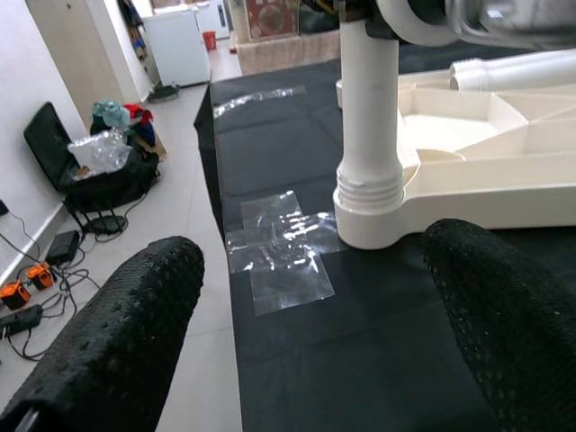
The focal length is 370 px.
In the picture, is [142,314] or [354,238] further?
[354,238]

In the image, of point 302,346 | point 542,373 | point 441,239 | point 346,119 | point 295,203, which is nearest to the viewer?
point 542,373

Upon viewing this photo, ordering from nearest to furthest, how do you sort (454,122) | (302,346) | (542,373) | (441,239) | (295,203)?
(542,373) → (441,239) → (302,346) → (295,203) → (454,122)

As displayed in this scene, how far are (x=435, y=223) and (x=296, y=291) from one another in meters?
0.16

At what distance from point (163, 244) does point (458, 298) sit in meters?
0.07

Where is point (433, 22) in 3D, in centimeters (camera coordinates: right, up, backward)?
(6.2, 8.7, -16.5)

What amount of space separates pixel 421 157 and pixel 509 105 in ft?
0.48

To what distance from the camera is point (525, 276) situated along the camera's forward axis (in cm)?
7.0

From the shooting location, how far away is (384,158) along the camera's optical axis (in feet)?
0.81

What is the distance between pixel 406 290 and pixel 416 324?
28 mm

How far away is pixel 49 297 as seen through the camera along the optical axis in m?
1.36

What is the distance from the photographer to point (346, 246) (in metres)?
0.28

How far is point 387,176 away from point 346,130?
42 millimetres

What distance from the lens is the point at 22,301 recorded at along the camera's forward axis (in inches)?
52.10

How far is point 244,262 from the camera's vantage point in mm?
284

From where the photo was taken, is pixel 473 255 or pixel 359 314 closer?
pixel 473 255

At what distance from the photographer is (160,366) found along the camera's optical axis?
0.07 metres

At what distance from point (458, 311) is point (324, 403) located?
12.4 cm

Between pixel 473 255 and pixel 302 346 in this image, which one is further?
pixel 302 346

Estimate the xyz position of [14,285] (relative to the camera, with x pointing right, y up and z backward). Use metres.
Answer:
(-1.010, -0.254, -1.310)

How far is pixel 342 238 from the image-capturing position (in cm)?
28.9

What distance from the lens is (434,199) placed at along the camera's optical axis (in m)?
0.26

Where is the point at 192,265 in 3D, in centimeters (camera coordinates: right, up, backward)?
(-2.6, -1.3, -9.4)
